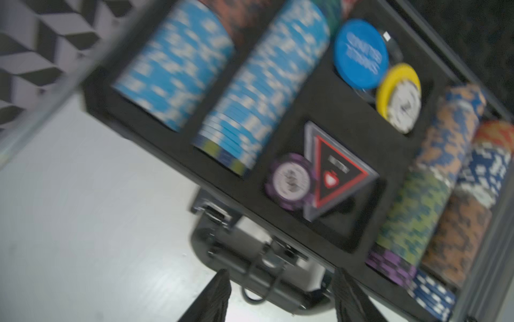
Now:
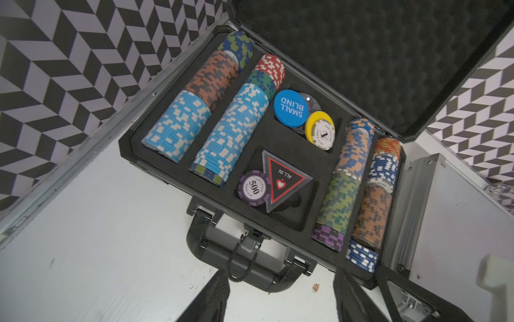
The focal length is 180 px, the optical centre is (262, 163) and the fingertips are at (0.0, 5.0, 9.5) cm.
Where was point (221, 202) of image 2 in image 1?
[241, 201]
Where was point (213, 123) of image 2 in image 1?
[234, 67]
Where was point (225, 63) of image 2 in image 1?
out of view
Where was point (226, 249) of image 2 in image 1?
[242, 258]
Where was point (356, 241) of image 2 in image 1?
[426, 273]
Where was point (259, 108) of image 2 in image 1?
[314, 48]
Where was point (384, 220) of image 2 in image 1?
[476, 250]
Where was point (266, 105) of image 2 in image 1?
[326, 44]
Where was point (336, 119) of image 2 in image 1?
[426, 81]
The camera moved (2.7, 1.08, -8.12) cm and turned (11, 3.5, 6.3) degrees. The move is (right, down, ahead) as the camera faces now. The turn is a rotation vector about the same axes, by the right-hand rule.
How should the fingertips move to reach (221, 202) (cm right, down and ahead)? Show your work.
Same point in image 1: (241, 201)
Lens distortion: small
Corrected for the turn = (241, 201) rotated by (-11, -3.5, -6.3) degrees = (235, 243)
Disparity in y = 243 - 202 = 41 px
Pixels from centre = 243 - 163 = 80 px
Depth = (focal length · move down - pixels from centre · move ahead) / disparity = (180 · 1.08 - 80 · (-8.12)) / 41 = (194.4 - (-649.6)) / 41 = 844 / 41 = 20.6 cm
Right of the camera ≈ -4.7 cm
Down from the camera ≈ 4.1 cm
Offset = (right, down, depth) - fingertips = (-4.7, 4.1, 20.6) - (0.0, 5.0, 9.5) = (-4.7, -0.9, 11.1) cm
Between the fingers? no
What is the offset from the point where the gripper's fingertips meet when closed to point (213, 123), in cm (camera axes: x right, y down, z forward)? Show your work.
Same point in image 1: (234, 67)
Lens distortion: small, but non-square pixels can throw off triangulation
Estimated depth ≈ 21.9 cm
Right of the camera ≈ -6.0 cm
Down from the camera ≈ -4.6 cm
Offset = (right, down, depth) - fingertips = (-6.0, -4.6, 21.9) - (0.0, 5.0, 9.5) = (-6.0, -9.6, 12.4) cm
Between the fingers? no
